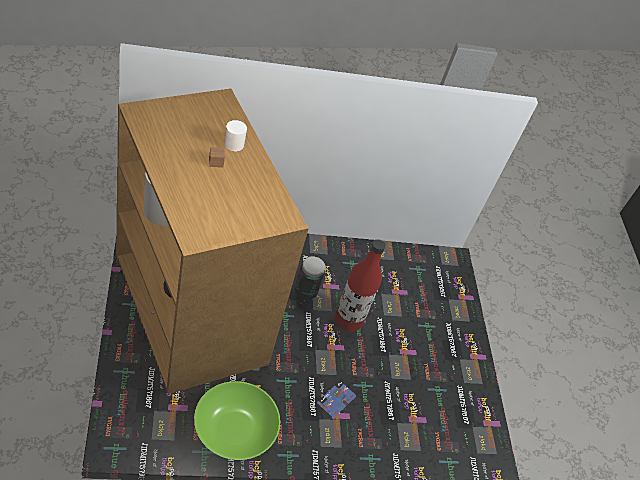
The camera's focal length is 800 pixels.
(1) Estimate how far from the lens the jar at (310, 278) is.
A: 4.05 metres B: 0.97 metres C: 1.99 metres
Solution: C: 1.99 metres
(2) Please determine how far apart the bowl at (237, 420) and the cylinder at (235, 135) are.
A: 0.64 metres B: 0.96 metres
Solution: A: 0.64 metres
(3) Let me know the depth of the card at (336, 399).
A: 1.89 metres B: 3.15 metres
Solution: A: 1.89 metres
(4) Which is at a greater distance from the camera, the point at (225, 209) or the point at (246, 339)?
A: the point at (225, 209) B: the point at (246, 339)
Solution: B: the point at (246, 339)
